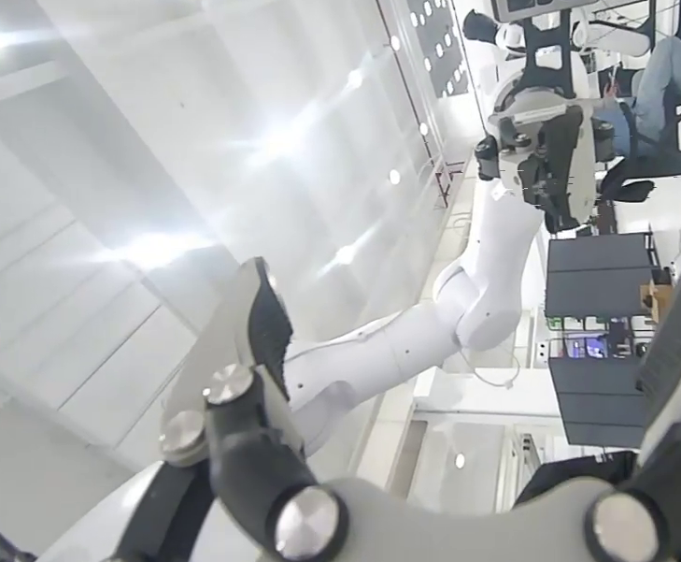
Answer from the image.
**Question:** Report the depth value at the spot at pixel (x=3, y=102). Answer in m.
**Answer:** 3.7

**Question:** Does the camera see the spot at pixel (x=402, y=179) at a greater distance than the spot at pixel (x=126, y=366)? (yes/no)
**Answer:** yes

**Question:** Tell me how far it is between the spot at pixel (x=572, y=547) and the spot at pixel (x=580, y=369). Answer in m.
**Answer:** 5.2

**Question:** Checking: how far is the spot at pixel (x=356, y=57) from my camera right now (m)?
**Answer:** 5.6

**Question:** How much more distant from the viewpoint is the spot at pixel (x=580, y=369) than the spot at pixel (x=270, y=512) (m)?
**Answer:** 4.3

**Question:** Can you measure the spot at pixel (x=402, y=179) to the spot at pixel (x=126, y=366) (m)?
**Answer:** 4.0

